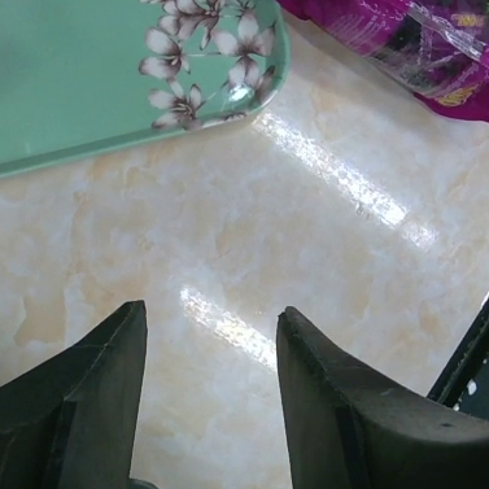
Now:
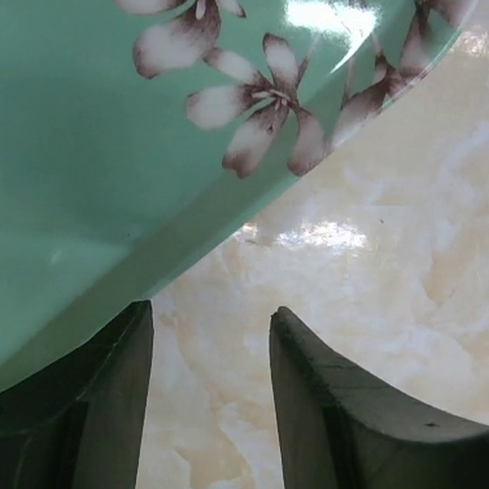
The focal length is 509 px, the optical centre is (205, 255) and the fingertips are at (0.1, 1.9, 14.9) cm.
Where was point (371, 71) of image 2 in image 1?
[227, 112]
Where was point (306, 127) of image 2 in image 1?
[194, 121]
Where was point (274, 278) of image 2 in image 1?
[146, 199]
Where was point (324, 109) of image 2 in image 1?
[204, 117]
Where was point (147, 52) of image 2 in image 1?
[146, 64]
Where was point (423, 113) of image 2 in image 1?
[241, 149]
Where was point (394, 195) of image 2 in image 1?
[219, 182]
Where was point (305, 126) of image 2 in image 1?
[194, 121]
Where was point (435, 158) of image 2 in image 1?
[240, 173]
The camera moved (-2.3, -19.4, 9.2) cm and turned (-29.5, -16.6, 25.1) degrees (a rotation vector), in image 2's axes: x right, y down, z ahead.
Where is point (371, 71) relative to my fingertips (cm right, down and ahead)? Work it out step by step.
Same point in image 1: (227, 112)
Lens distortion: small
With the camera's turn undone = (227, 112) rotated by (29.5, 16.6, -25.1) degrees = (250, -299)
Disparity in y = -299 - 71 = -370 px
Pixels from centre = -299 - 255 = -554 px
Depth = (focal length · move down - pixels from centre · move ahead) / disparity = (509 · (-19.4) - (-554) · 9.2) / (-370) = (-9874.6 - (-5096.8)) / (-370) = -4777.8 / (-370) = 12.9 cm
Right of the camera = (x - centre x) · depth / focal length = (371 - 205) · 12.9 / 509 = 4.2 cm
Down from the camera = (y - centre y) · depth / focal length = (71 - 255) · 12.9 / 509 = -4.7 cm
Offset = (right, down, depth) - fingertips = (4.2, -4.7, 12.9) - (0.1, 1.9, 14.9) = (4.1, -6.6, -2.0) cm
Would the fingertips close on that exact spot? no
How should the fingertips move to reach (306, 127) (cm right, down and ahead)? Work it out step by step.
Same point in image 1: (194, 121)
Lens distortion: small
With the camera's turn undone = (194, 121) rotated by (29.5, 16.6, -25.1) degrees = (215, -251)
Disparity in y = -251 - 127 = -378 px
Pixels from centre = -251 - 255 = -506 px
Depth = (focal length · move down - pixels from centre · move ahead) / disparity = (509 · (-19.4) - (-506) · 9.2) / (-378) = (-9874.6 - (-4655.2)) / (-378) = -5219.4 / (-378) = 13.8 cm
Right of the camera = (x - centre x) · depth / focal length = (306 - 205) · 13.8 / 509 = 2.7 cm
Down from the camera = (y - centre y) · depth / focal length = (127 - 255) · 13.8 / 509 = -3.5 cm
Offset = (right, down, depth) - fingertips = (2.7, -3.5, 13.8) - (0.1, 1.9, 14.9) = (2.6, -5.4, -1.1) cm
Would the fingertips close on that exact spot? no
